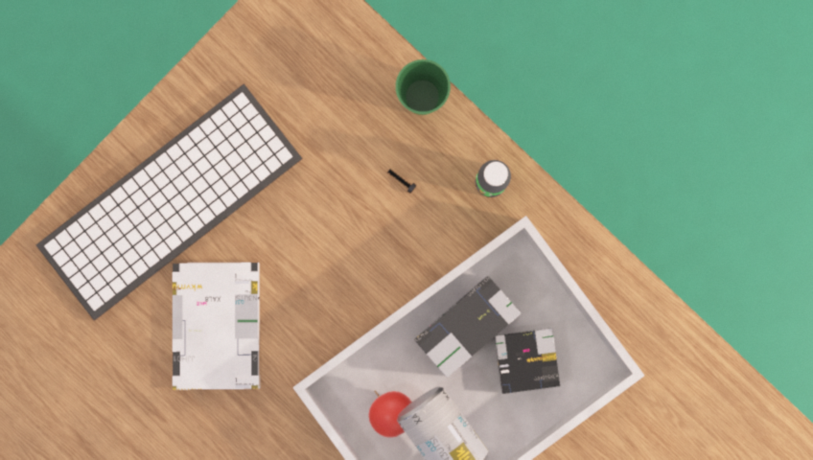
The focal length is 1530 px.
Input: Using depth, how far is the book located at <216, 326> from the box located at <526, 360>?
Output: About 0.42 m
Input: What is the depth value of the book located at <216, 326>?
Output: About 2.06 m
Input: From the camera, how far is the box located at <526, 360>?
Output: About 2.04 m
Input: Distance of the surface at <174, 236> relative to the keyboard located at <169, 201>?
Output: About 0.05 m
Input: How far back from the lens is the keyboard located at <169, 201>?
Output: About 2.07 m
Input: Estimate the camera's range to the surface at <174, 236>.
Output: About 2.07 m
